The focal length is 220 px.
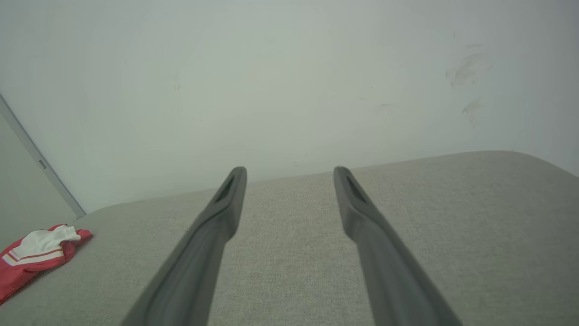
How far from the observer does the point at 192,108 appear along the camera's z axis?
2.143ft

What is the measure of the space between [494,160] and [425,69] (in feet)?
0.87

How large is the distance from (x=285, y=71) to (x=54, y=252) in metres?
0.62

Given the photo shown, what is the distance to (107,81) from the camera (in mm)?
658

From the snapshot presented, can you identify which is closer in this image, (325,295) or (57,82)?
(325,295)

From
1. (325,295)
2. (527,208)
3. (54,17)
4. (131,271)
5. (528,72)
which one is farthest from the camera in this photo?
(54,17)

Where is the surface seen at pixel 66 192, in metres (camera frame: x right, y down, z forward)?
(-0.946, 0.139, 0.903)

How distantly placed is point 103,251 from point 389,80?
0.71 meters

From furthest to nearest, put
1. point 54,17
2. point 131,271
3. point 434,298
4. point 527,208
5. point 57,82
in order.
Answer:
point 57,82 > point 54,17 > point 131,271 > point 527,208 > point 434,298

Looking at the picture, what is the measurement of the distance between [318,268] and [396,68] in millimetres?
497

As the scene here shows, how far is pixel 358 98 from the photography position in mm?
571

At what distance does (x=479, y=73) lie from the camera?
501mm

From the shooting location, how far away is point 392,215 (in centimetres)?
30.0

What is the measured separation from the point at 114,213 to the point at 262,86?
515 mm

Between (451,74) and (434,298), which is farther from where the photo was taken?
(451,74)

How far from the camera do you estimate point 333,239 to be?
287 millimetres

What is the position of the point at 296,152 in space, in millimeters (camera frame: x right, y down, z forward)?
(27, -22, 666)

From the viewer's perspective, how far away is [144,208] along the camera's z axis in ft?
1.76

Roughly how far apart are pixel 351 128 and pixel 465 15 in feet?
1.14

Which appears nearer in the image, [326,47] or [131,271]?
[131,271]

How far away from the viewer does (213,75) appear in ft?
1.98

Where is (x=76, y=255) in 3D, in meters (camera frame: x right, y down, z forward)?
(-0.415, 0.188, 0.413)

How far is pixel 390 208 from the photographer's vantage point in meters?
0.31
